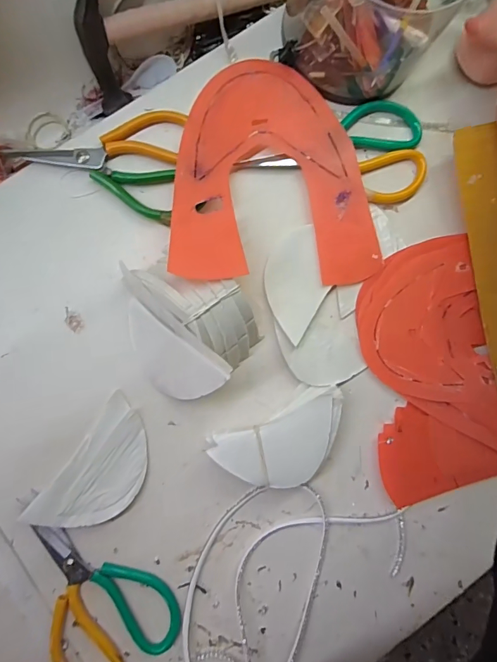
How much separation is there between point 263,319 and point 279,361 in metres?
0.045

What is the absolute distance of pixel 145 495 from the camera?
39.0 cm

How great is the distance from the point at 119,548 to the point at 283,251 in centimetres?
33.2

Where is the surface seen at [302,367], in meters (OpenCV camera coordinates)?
(0.053, 0.036, 0.404)

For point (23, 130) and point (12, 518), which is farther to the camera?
point (23, 130)

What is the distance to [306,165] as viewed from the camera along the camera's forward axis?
410mm

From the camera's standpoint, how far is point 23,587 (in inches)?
14.67

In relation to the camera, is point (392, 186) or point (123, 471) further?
point (392, 186)

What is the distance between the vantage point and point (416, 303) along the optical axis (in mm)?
415

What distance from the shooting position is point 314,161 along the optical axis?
1.349 feet

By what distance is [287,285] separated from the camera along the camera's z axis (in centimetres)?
40.9

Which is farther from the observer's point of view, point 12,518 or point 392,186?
point 392,186

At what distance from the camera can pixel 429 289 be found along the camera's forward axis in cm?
41.7

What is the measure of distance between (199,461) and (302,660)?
0.734 ft

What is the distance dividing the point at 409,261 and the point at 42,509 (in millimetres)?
427

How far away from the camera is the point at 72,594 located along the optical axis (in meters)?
0.376

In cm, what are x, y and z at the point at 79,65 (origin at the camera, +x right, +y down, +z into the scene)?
(-17.2, -27.0, 41.3)

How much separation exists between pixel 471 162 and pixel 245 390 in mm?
314

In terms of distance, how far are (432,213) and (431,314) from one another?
0.360 feet

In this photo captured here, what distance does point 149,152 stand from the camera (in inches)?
15.79

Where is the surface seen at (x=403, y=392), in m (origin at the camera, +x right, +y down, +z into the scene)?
(0.158, 0.062, 0.421)
